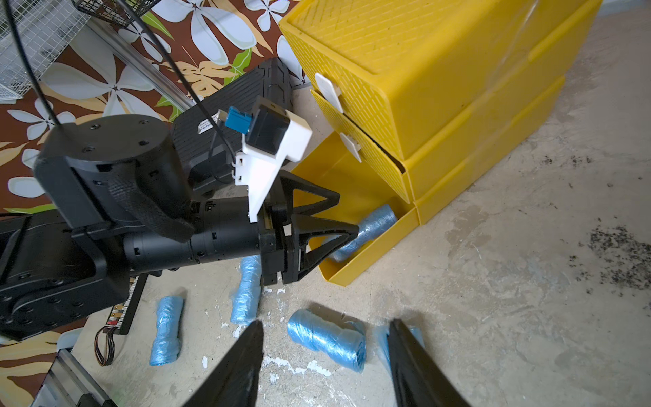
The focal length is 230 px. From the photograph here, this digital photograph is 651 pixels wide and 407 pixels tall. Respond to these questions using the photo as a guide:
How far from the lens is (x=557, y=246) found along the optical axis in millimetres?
246

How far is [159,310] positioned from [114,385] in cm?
18.5

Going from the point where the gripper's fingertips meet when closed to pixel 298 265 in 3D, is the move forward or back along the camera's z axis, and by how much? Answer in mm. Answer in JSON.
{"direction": "forward", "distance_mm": 118}

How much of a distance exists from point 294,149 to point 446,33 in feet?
0.395

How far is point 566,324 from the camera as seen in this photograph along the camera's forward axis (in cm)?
22.1

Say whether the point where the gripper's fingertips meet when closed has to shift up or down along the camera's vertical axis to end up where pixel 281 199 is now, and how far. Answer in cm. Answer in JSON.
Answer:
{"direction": "up", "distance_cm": 5.3}

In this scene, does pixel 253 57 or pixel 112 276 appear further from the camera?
pixel 253 57

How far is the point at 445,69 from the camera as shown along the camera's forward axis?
0.471 ft

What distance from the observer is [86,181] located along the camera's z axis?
0.143 metres

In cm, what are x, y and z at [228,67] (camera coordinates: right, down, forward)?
(-26.9, -35.3, 63.9)

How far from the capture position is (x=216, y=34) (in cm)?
55.8

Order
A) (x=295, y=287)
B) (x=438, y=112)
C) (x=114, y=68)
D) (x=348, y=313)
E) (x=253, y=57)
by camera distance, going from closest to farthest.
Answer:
(x=438, y=112)
(x=348, y=313)
(x=295, y=287)
(x=253, y=57)
(x=114, y=68)

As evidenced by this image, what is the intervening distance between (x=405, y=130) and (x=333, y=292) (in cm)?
24.4

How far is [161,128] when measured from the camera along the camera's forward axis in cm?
16.4

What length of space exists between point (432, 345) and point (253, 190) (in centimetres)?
25.2

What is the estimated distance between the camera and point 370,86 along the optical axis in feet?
0.483

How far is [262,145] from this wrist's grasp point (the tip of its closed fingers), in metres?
0.131

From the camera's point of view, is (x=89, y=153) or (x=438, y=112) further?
(x=438, y=112)

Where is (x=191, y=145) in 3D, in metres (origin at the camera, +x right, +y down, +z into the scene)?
(-0.318, -0.129, 0.548)

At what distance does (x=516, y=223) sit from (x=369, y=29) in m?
0.261

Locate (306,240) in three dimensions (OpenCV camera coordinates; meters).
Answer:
(-0.016, 0.032, 0.203)

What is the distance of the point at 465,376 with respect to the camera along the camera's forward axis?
23.7 cm

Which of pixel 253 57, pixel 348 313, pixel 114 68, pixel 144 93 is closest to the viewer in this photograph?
pixel 348 313

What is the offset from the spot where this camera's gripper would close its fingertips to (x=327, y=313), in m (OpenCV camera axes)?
(0.005, 0.096, 0.230)

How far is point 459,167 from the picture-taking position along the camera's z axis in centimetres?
24.8

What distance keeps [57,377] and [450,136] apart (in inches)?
36.19

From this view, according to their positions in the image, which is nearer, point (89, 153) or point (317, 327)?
point (89, 153)
